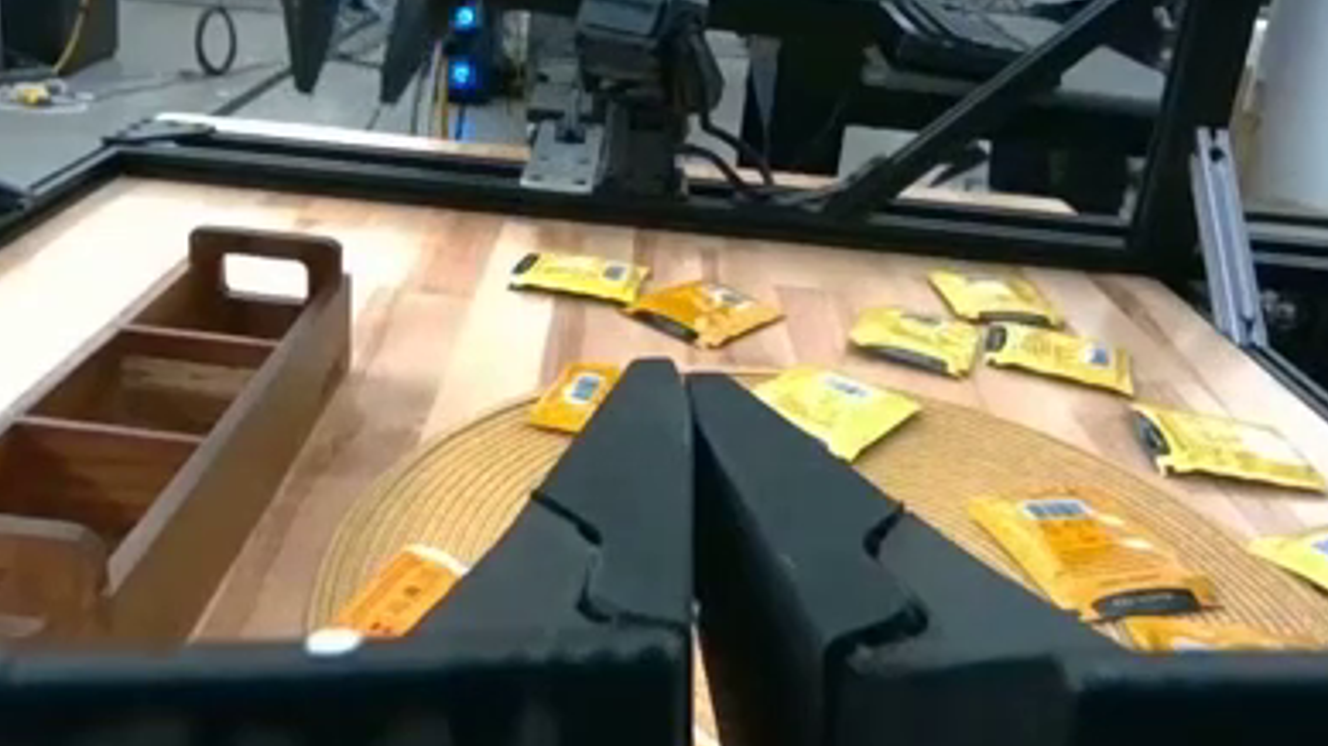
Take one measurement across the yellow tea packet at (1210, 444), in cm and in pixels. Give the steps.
True span ≈ 7.8 cm
Opposite edges: (1140, 435), (1303, 457)
Apparent span = √((1303 − 1140)² + (457 − 435)²) = 164 px
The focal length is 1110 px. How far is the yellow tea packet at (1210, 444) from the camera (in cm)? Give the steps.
Distance from the camera = focal length × true span ÷ apparent span = 1110 × 7.8 ÷ 164 = 52.8 cm
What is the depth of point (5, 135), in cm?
318.0
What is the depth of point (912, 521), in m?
0.07
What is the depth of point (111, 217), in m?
0.71
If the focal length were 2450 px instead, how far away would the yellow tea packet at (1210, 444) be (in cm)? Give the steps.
Distance from the camera = focal length × true span ÷ apparent span = 2450 × 7.8 ÷ 164 = 116.5 cm
